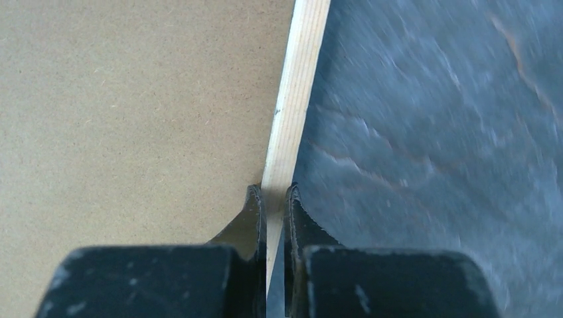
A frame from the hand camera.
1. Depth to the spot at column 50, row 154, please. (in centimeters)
16 cm
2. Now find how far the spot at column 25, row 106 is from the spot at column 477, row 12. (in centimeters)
23 cm
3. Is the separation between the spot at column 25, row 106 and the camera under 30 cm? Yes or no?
yes
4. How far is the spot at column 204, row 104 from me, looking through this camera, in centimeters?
15 cm
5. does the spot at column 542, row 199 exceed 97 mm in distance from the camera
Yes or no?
yes
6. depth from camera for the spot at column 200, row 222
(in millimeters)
170 mm
